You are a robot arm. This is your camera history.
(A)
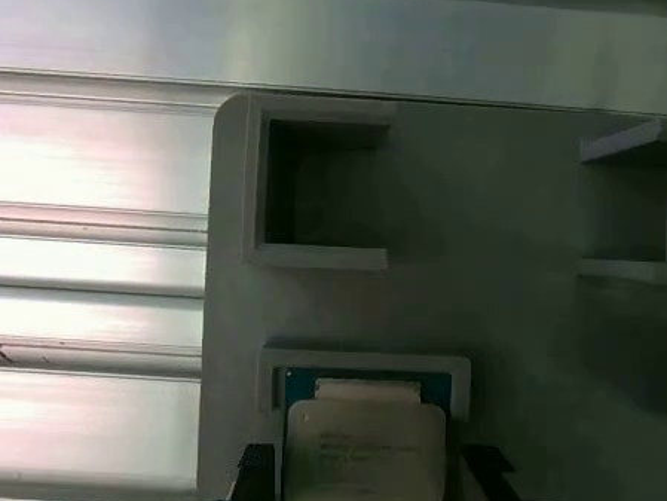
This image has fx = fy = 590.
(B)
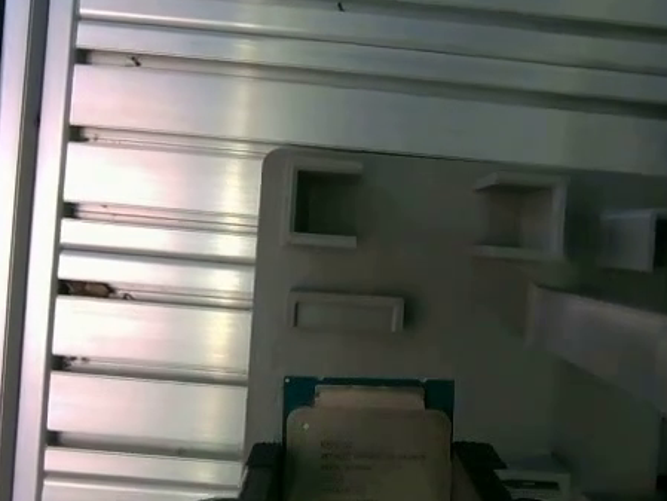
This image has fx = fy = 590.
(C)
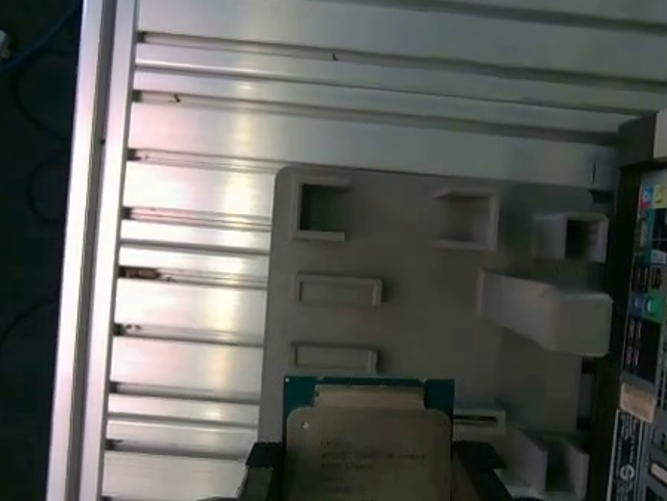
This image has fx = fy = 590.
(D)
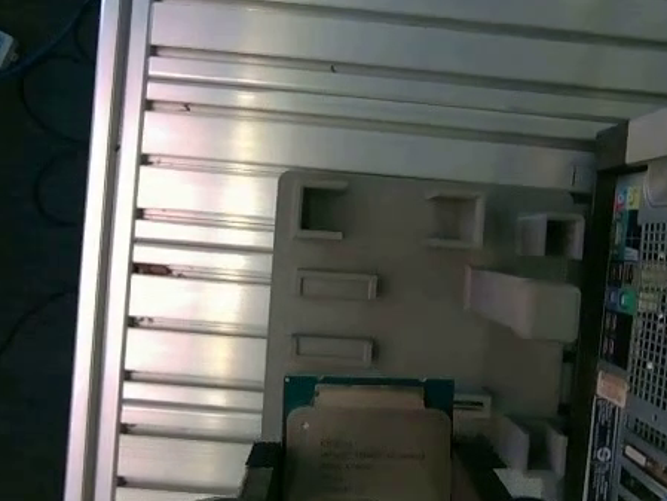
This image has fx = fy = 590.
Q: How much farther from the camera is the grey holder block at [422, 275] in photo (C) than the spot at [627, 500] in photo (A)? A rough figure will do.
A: 9 inches
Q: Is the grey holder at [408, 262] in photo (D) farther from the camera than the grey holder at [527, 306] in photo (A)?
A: yes
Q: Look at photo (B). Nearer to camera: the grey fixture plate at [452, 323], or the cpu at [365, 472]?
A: the cpu
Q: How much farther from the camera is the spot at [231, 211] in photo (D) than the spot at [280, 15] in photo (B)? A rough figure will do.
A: 5 inches
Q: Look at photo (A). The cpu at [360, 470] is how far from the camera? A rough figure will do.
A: 6 inches
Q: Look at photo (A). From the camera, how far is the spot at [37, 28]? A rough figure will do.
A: 7 inches
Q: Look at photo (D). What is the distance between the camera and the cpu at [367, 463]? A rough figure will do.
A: 6 inches
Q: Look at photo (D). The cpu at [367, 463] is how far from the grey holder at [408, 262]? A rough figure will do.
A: 11 inches
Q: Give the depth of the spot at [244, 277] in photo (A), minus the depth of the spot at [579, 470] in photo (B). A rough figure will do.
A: -5 inches
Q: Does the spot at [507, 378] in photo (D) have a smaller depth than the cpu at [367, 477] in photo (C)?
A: no
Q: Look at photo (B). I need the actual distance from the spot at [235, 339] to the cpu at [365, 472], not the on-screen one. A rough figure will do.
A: 7 inches
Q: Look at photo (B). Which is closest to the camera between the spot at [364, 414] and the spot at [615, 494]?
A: the spot at [364, 414]
